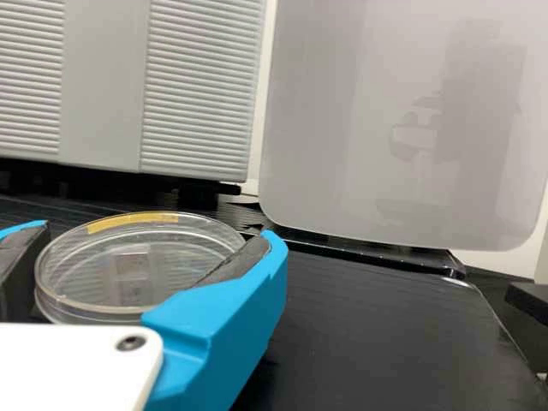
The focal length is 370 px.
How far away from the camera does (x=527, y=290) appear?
0.204 m
